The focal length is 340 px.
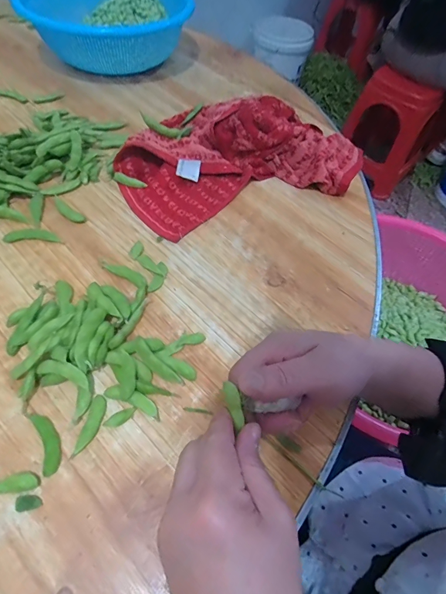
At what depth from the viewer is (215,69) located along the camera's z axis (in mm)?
648

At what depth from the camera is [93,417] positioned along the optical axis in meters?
0.286

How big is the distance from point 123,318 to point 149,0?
2.234ft

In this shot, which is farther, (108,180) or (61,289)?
(108,180)

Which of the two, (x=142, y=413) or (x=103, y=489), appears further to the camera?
(x=142, y=413)

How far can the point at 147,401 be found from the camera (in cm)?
29.5

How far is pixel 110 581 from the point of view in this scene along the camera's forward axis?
240 millimetres

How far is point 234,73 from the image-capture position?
2.101ft

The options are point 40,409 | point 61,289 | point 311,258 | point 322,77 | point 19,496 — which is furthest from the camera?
point 322,77

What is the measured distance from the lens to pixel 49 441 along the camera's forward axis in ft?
0.910

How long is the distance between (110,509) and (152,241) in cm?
25.5

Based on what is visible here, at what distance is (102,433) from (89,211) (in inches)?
10.09

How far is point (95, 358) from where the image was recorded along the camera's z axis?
0.297 meters

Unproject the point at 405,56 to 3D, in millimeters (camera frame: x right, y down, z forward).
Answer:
(943, -1246, 1658)

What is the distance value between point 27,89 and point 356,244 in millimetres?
580

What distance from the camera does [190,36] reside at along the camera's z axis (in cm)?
72.1

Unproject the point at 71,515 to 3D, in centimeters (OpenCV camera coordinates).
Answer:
(-10.8, 15.5, 25.6)

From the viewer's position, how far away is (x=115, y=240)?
38.9 cm

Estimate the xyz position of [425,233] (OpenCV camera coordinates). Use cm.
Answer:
(38.6, -12.2, 63.4)

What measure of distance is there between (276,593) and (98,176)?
0.444 m

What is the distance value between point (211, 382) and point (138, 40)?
593 millimetres

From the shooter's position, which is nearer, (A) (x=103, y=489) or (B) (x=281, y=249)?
(A) (x=103, y=489)

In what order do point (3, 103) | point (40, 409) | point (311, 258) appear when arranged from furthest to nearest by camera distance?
point (3, 103), point (311, 258), point (40, 409)
